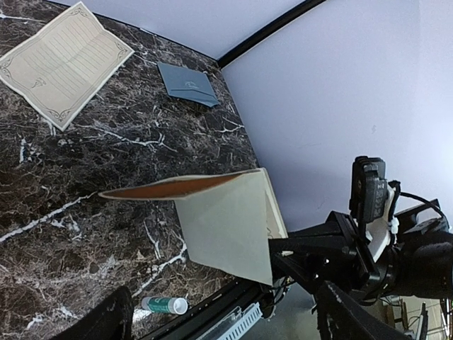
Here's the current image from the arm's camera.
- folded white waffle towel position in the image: not found
- pixel of the letter: (226, 227)
